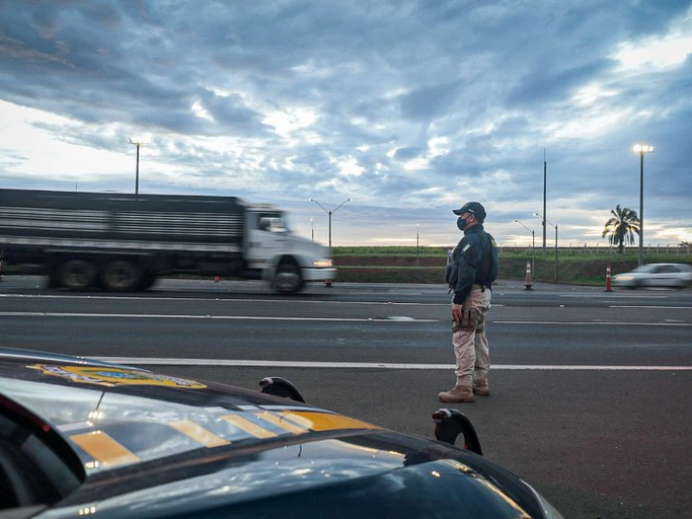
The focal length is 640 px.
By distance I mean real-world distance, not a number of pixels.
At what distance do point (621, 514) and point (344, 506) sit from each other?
2768mm

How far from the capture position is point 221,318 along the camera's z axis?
41.4ft

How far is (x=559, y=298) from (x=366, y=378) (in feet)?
47.7

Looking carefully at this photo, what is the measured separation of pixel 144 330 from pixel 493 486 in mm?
9709

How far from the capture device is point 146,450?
1419mm

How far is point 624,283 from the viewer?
105 ft

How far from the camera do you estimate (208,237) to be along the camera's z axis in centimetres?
2015

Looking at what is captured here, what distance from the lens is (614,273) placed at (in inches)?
1893

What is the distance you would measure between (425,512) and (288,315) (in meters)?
12.2

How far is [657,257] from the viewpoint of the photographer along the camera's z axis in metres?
52.2

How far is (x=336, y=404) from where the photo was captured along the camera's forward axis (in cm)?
578

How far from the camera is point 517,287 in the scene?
98.8 ft

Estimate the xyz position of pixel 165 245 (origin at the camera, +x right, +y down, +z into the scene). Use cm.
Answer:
(-561, -42, 1998)

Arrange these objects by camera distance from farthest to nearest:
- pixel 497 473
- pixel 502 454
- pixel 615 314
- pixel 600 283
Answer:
pixel 600 283, pixel 615 314, pixel 502 454, pixel 497 473

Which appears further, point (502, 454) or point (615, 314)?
point (615, 314)

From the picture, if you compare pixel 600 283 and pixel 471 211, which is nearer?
pixel 471 211

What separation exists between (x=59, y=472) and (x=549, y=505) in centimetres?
134

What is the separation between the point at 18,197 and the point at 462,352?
59.5 ft

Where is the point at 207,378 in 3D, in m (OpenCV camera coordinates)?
(-1.48, 1.27, 6.86)

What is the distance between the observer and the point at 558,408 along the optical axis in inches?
232

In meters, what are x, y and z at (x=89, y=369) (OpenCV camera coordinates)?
(-0.85, 0.36, 2.12)

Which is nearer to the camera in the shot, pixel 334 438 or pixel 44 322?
pixel 334 438

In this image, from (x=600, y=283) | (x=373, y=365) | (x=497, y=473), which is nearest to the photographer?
(x=497, y=473)
